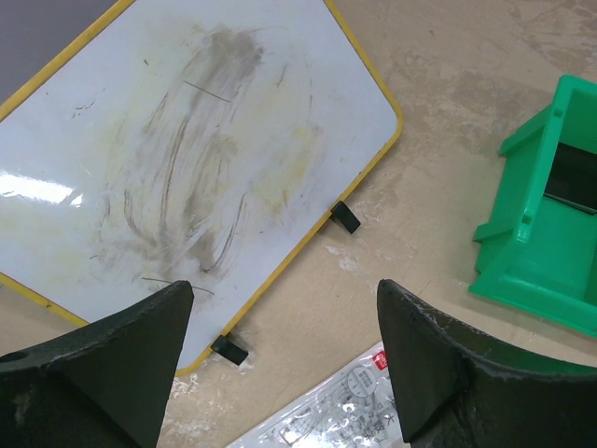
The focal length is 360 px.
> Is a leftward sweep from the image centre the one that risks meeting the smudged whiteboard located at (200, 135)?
yes
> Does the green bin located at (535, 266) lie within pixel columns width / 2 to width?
yes
